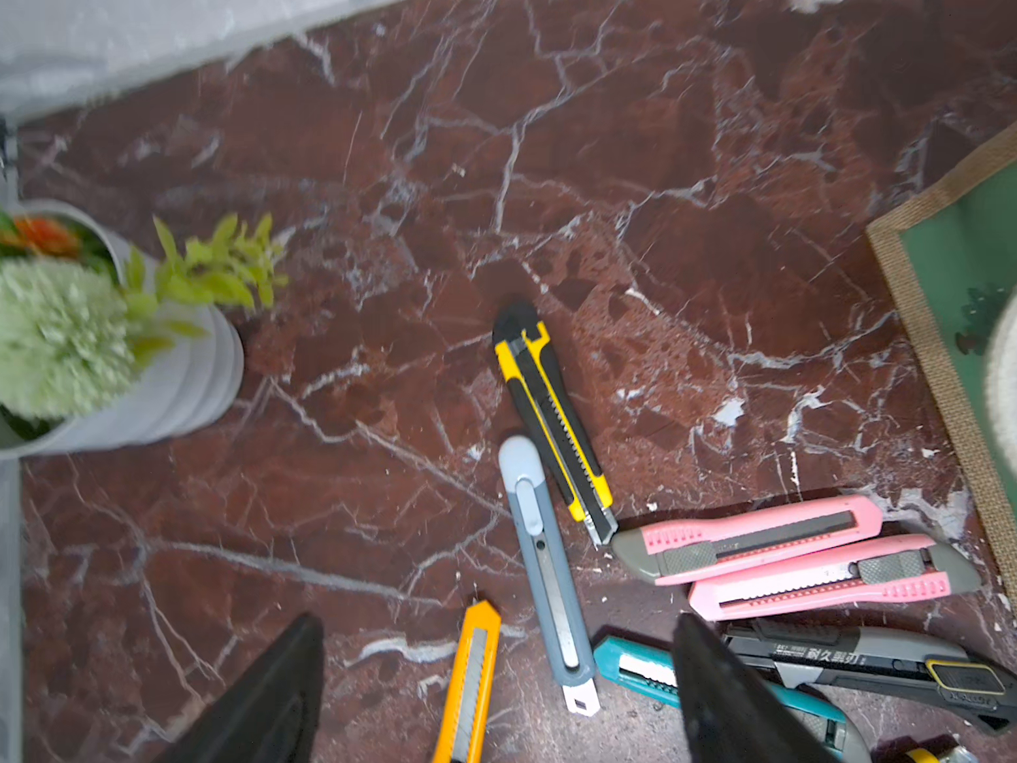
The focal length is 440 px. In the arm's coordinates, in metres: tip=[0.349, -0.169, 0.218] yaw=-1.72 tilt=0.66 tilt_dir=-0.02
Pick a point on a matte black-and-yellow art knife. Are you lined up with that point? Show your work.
Matte black-and-yellow art knife: at (459, 747)
Spot straight below the gripper: (534, 531)
Gap right in the image ≈ -0.049 m
Gap up in the image ≈ -0.125 m
Image right, in the arm's axes = (cos(yaw), sin(yaw)) = (cos(-1.72), sin(-1.72)) = (-0.149, -0.989)
Image up, in the arm's axes = (-sin(yaw), cos(yaw)) = (0.989, -0.149)
Move = gap right × image right + gap up × image up = -0.049 × (-0.149, -0.989) + (-0.125) × (0.989, -0.149) = (-0.116, 0.067) m
Target = tip + move = (0.349, -0.169) + (-0.116, 0.067) = (0.233, -0.102) m
Length of the move = √((-0.116)² + 0.067²) = 0.134 m
Lined up (within 0.02 m)? 0.134 ≥ 0.02, so no
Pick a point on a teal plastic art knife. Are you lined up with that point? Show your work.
Teal plastic art knife: at (638, 665)
Spot straight below the gripper: (534, 531)
Gap right in the image ≈ 0.063 m
Gap up in the image ≈ -0.075 m
Image right, in the arm's axes = (cos(yaw), sin(yaw)) = (cos(-1.72), sin(-1.72)) = (-0.149, -0.989)
Image up, in the arm's axes = (-sin(yaw), cos(yaw)) = (0.989, -0.149)
Move = gap right × image right + gap up × image up = 0.063 × (-0.149, -0.989) + (-0.075) × (0.989, -0.149) = (-0.084, -0.051) m
Target = tip + move = (0.349, -0.169) + (-0.084, -0.051) = (0.265, -0.220) m
Length of the move = √((-0.084)² + (-0.051)²) = 0.098 m
Lined up (within 0.02 m)? 0.098 ≥ 0.02, so no
